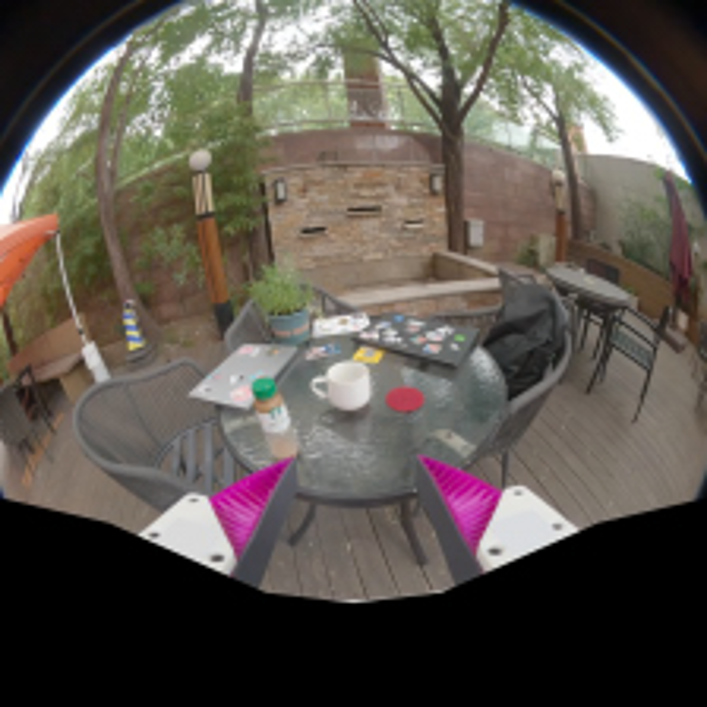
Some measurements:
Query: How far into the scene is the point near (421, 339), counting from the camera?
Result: about 0.87 metres
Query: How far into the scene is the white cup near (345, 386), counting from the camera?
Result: about 0.60 metres
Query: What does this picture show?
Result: A wide-angle view of an outdoor wooden deck where a gripper faces a round glass table holding a mug, a bottle, a potted plant and sticker-covered laptops, with chairs, trees and a stone wall around it.
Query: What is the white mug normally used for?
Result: Holding drinks
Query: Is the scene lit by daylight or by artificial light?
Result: Daylight
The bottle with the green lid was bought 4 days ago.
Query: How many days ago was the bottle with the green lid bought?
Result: The bottle with the green lid was bought 4 days ago.
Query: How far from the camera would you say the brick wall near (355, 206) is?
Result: about 3.39 metres
